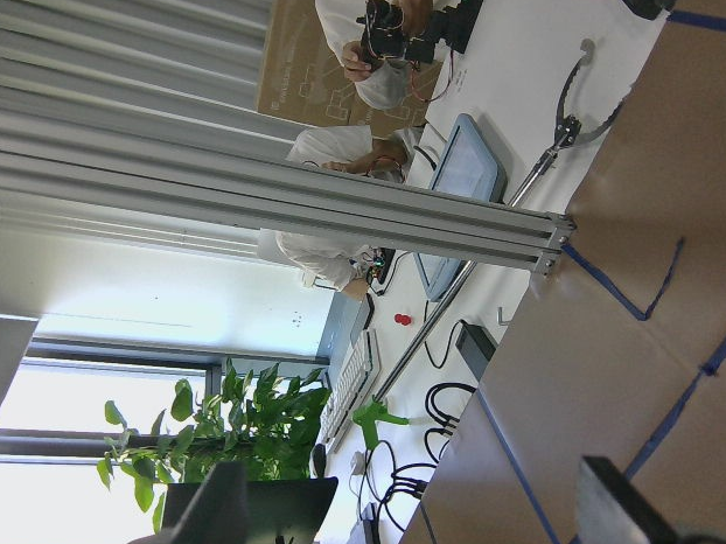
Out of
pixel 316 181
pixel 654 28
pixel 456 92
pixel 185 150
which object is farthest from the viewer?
pixel 456 92

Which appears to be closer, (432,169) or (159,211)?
(159,211)

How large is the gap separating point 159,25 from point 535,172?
9.455 ft

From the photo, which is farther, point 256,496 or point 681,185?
point 256,496

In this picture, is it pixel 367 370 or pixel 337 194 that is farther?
pixel 367 370

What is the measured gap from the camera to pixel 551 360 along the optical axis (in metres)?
0.595

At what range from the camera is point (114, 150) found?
0.452 metres

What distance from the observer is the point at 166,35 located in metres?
3.053

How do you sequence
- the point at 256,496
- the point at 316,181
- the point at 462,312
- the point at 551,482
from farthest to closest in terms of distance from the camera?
the point at 256,496 > the point at 462,312 > the point at 551,482 > the point at 316,181

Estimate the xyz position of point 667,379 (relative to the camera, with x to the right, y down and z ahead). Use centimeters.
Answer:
(25.6, 9.1, 45.3)

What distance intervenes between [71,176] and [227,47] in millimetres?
2979

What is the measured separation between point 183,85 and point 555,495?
319.0 centimetres

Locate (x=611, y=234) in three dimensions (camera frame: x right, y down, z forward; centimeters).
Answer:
(24.6, -3.8, 53.6)

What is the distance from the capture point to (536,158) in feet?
2.626

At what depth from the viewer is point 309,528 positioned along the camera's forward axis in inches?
44.16

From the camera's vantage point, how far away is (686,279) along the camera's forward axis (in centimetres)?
44.8

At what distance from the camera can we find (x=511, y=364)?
664 mm

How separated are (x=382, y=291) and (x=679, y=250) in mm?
913

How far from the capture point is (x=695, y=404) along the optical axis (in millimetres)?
426

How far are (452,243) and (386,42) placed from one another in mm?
710

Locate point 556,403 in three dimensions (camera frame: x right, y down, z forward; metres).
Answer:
(0.207, 0.141, 0.580)

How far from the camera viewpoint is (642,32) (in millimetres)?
636

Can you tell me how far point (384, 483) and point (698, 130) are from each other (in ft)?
3.087
